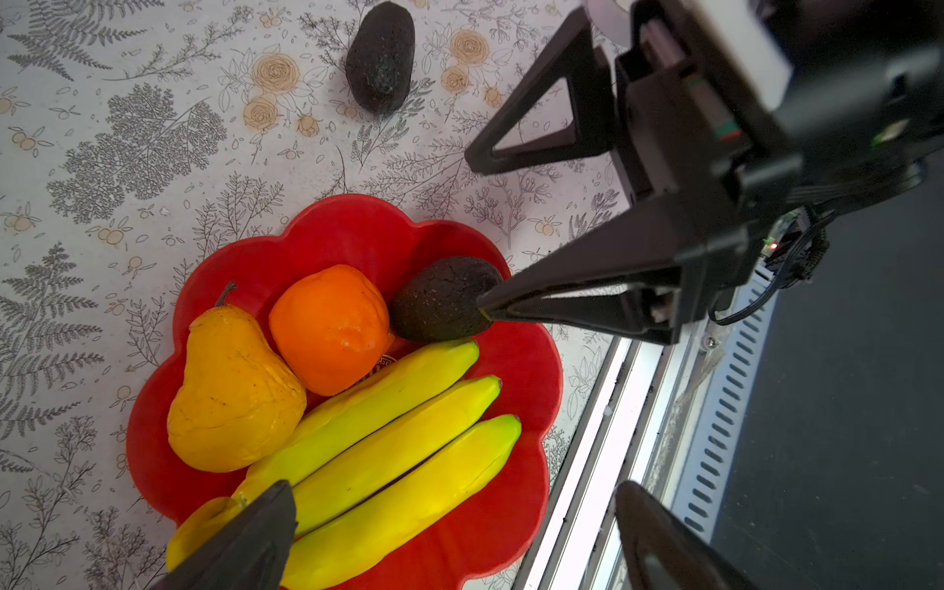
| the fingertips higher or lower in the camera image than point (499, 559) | higher |
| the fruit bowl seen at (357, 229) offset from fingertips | 7.2 cm to the left, then 2.6 cm up, then 17.1 cm forward |
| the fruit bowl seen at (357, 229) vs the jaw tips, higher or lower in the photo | higher |
